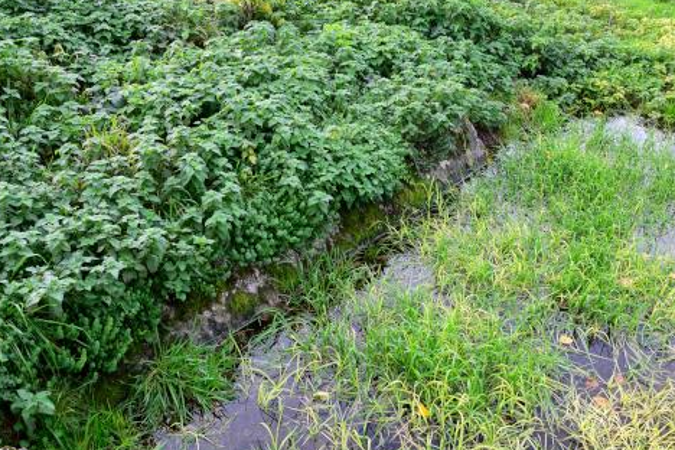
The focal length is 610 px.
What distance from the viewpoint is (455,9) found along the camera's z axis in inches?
405

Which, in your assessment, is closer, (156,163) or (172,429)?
(172,429)

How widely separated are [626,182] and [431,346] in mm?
4208

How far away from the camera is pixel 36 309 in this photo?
4.26 metres

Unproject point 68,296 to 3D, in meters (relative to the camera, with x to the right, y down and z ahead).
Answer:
(-2.01, 0.54, 4.51)

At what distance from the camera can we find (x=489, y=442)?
451 centimetres

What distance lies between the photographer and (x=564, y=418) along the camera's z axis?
15.5ft

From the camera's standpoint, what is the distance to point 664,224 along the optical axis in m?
7.16

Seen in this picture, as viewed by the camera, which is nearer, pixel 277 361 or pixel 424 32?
pixel 277 361

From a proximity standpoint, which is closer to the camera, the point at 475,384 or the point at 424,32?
the point at 475,384

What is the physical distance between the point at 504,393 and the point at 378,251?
2.36m

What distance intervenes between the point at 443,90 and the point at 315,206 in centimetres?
268

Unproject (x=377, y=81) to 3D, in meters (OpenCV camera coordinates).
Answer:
(0.52, -1.90, 8.14)

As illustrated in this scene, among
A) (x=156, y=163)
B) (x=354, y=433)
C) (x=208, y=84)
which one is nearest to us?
(x=354, y=433)

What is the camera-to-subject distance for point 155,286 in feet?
16.5

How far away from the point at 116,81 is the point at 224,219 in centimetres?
289

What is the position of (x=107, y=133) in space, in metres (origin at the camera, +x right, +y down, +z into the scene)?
(-2.28, -0.90, 6.04)

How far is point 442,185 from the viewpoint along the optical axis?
771cm

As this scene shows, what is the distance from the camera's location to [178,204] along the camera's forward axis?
5.53 meters

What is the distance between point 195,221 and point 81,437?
1.97 metres

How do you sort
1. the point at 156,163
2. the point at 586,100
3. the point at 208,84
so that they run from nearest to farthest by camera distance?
the point at 156,163, the point at 208,84, the point at 586,100

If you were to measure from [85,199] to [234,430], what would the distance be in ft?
7.54

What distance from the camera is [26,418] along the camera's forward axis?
3.90m
